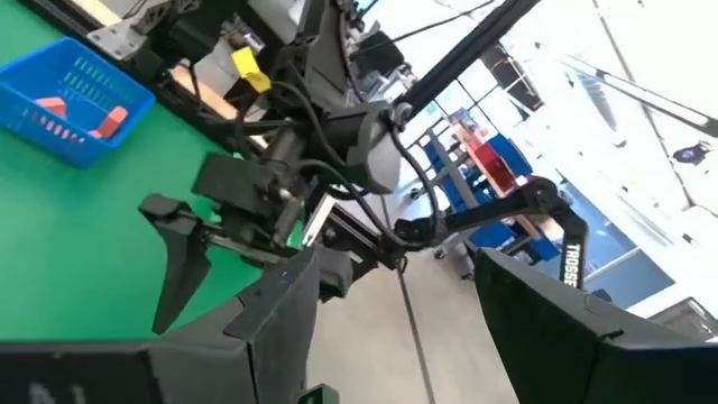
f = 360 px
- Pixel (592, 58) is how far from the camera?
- approx. 143.2 inches
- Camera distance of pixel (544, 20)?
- approx. 149.7 inches
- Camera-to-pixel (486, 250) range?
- approx. 4.0 inches
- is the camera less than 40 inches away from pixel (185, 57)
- yes
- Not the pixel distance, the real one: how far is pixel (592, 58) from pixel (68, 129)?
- approx. 174.4 inches
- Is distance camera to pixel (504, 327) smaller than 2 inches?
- no
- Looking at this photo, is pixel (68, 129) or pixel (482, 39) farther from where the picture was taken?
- pixel (482, 39)
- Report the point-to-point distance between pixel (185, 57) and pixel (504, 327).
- approx. 25.2 inches
